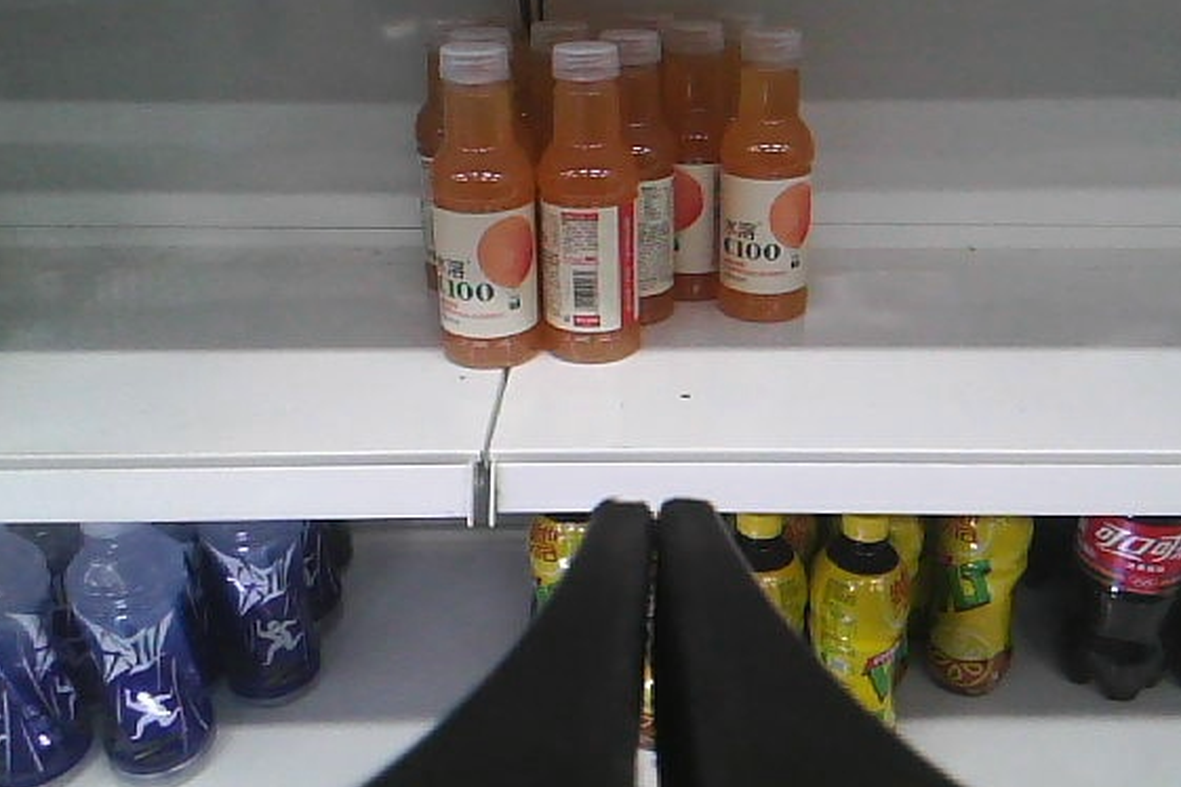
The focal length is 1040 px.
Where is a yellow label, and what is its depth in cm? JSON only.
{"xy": [859, 611], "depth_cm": 69.0}
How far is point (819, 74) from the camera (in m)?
0.842
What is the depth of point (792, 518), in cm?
70.6
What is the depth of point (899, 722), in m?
0.790
